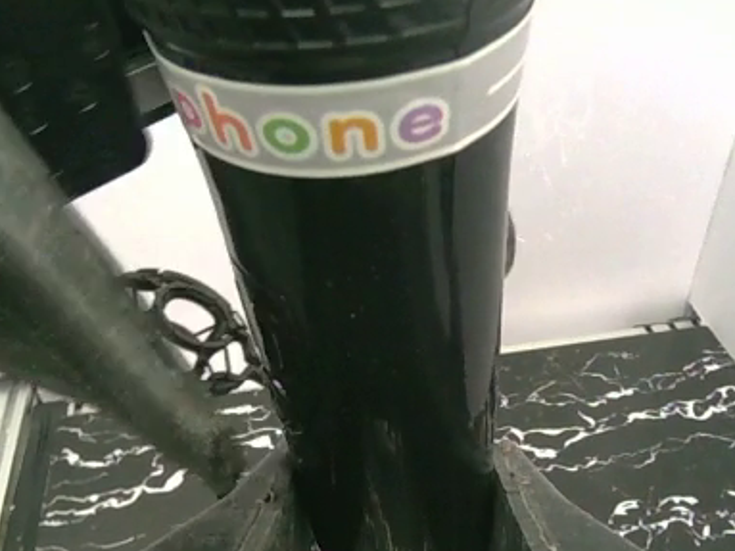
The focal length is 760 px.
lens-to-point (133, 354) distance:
111 mm
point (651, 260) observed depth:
835 mm
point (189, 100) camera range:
75 mm
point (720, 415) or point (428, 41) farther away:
Point (720, 415)
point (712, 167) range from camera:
775 mm
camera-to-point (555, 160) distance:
739 mm
